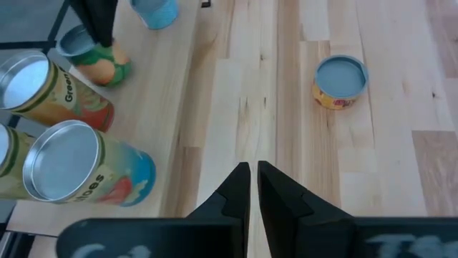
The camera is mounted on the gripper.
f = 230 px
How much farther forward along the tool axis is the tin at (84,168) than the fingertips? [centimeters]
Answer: Approx. 7.0 centimeters.
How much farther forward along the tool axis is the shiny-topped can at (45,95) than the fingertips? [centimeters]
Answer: Approx. 12.5 centimeters.
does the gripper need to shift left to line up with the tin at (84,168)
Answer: Yes.
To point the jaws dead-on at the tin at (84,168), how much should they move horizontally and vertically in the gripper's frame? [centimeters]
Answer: Left: 13.0 centimeters / down: 3.7 centimeters.
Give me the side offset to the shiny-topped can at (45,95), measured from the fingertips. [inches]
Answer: Left: 7.6 inches.
